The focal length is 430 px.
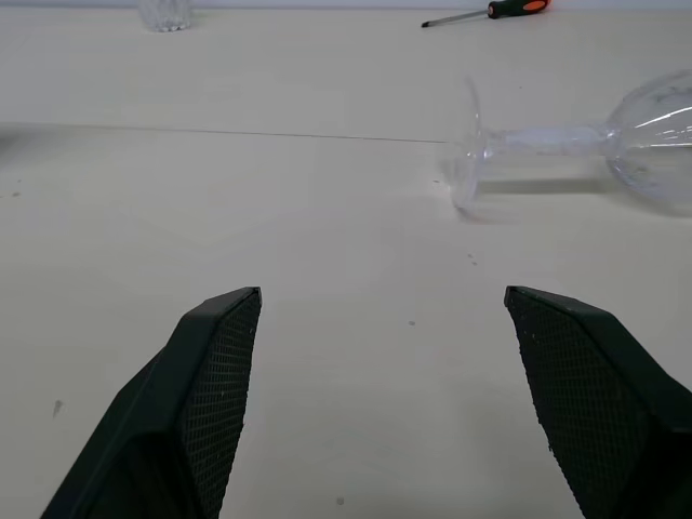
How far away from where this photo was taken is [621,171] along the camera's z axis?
0.240 meters

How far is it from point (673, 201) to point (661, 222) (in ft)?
0.070

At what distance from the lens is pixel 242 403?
88 mm

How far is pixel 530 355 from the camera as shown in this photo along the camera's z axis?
0.301 feet

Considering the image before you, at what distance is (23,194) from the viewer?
0.931ft

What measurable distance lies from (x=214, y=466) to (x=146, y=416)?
0.018 metres

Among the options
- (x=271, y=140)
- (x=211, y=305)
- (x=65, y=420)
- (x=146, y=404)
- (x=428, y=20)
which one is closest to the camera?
(x=146, y=404)

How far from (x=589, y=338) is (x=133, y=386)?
2.90 inches

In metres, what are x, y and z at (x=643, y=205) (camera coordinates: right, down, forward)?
(0.171, -0.032, 0.234)

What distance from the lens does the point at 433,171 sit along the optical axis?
0.272 m

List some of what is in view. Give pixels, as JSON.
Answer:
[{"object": "glass", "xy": [541, 140]}]

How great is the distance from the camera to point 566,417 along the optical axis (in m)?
0.077

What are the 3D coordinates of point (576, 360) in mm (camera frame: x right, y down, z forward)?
(42, 17, 74)

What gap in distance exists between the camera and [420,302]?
193 mm

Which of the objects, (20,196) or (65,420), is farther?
(20,196)

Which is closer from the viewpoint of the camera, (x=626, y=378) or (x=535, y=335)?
(x=626, y=378)

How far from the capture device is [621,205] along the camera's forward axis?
0.771 ft
